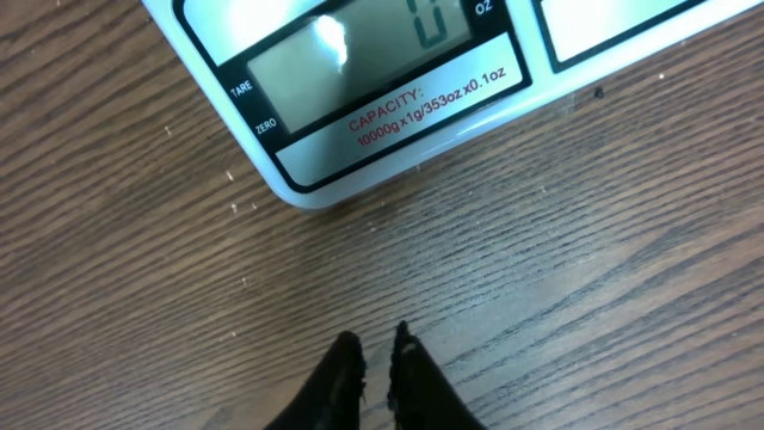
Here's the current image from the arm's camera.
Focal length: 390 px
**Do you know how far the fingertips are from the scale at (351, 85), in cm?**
6.6 centimeters

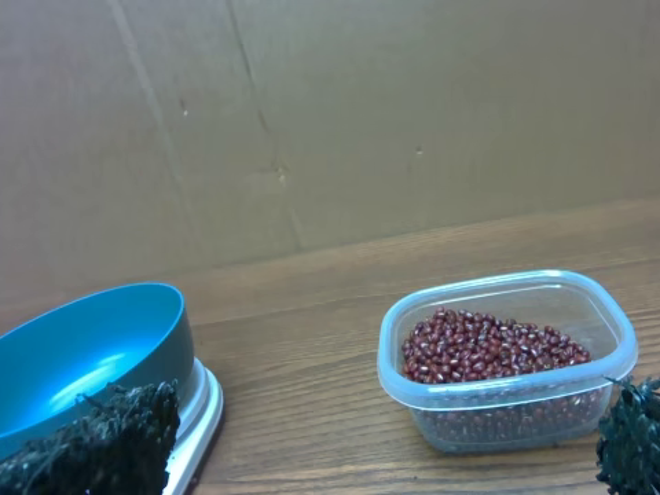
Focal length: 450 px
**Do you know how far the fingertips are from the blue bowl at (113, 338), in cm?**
39.2 centimeters

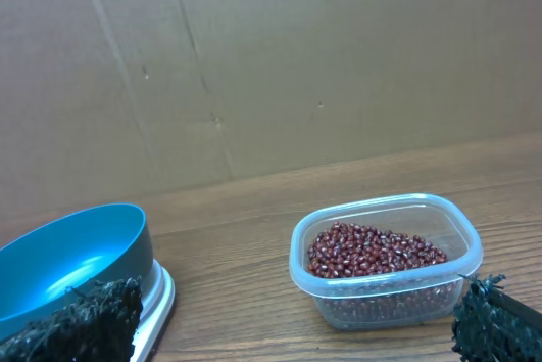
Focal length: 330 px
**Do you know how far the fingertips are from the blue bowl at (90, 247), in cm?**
39.4 centimeters

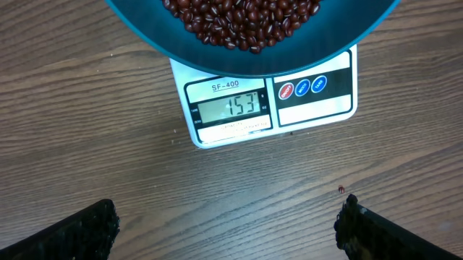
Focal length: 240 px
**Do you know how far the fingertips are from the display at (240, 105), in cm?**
12.3 centimeters

